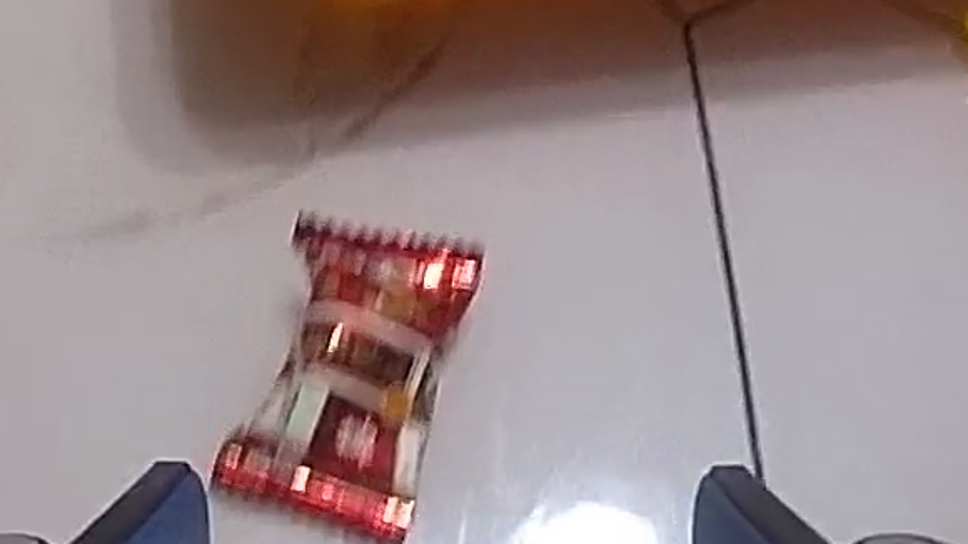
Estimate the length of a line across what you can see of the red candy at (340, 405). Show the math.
Physical size ~ 5.2 cm
Edges: (306, 511), (397, 233)
Size in pixels = sqrt((397 - 306)**2 + (511 - 233)**2) = 293 px
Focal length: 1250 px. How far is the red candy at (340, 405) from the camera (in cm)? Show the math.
Depth = focal length * physical size / size in pixels = 1250 * 5.2 / 293 = 22.2 cm
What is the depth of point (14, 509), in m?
0.207
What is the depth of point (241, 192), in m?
0.249
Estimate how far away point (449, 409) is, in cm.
22.6
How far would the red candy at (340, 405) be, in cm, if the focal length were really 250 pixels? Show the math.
Depth = focal length * physical size / size in pixels = 250 * 5.2 / 293 = 4.4 cm
